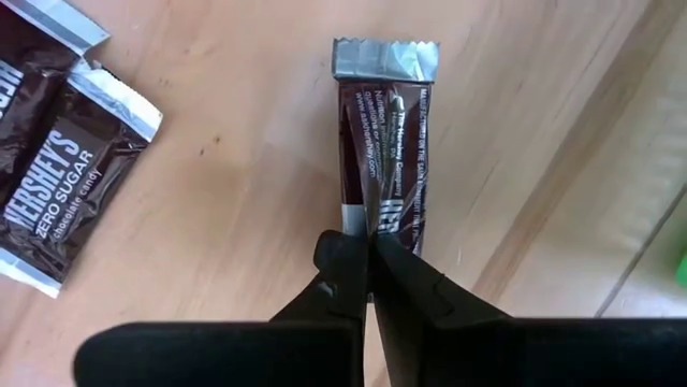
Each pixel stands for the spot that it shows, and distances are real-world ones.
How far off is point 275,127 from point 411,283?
67mm

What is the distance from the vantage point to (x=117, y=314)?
122mm

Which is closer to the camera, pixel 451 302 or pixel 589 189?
pixel 451 302

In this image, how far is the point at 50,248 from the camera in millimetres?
112

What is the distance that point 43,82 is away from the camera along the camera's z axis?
10.2cm

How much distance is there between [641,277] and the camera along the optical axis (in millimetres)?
120

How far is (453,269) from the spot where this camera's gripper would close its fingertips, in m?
0.030

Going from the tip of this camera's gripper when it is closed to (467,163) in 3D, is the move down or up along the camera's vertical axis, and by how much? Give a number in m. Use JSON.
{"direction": "up", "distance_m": 0.028}

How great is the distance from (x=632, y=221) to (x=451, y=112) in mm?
73

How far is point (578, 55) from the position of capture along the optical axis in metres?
0.109

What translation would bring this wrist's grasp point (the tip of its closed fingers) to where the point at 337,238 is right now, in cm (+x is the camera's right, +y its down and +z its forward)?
(-1.2, -0.3, 0.6)

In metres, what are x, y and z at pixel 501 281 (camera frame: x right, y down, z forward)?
(0.055, 0.031, 0.120)

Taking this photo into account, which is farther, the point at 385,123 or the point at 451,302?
the point at 385,123

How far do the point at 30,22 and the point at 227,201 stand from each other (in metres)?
0.076

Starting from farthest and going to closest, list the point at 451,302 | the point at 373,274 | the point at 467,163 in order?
the point at 467,163, the point at 373,274, the point at 451,302

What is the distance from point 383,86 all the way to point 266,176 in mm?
47

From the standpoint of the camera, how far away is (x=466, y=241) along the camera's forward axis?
0.386 ft

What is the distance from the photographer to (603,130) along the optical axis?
112 millimetres

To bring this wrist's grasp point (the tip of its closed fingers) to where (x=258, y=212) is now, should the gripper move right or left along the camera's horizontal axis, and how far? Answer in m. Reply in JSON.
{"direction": "left", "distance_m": 0.038}

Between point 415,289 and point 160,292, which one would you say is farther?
point 160,292

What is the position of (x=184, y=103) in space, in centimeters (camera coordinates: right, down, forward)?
(-5.0, -2.8, 11.1)

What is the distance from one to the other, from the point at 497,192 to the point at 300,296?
3.11 inches

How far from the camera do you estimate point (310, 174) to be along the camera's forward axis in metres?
0.114

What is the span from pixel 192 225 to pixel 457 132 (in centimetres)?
9.2

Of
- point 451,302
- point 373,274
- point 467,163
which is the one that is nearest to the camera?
point 451,302

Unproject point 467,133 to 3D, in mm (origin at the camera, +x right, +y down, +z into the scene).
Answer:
(40, -19, 112)

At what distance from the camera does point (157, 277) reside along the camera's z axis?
120 mm
